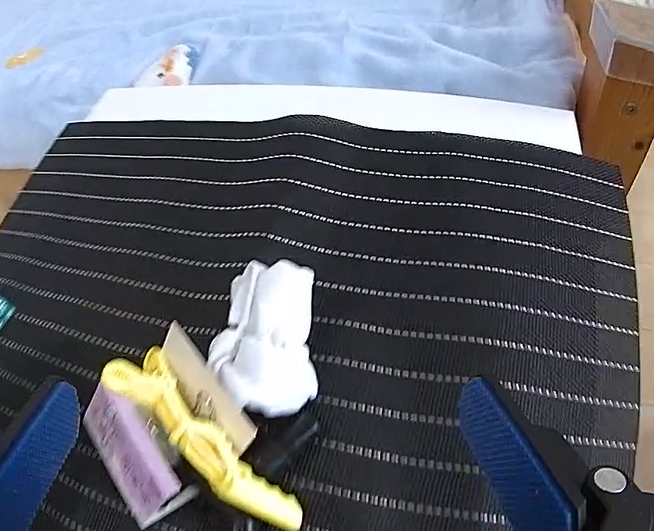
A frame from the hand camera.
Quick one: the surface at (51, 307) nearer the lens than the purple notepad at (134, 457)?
No
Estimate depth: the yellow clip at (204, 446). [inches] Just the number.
7.2
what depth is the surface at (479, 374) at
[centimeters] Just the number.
21.4
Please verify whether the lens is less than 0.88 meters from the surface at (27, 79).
Yes
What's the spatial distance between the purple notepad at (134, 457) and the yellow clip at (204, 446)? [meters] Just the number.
0.034
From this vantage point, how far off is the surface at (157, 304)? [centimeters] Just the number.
25.7
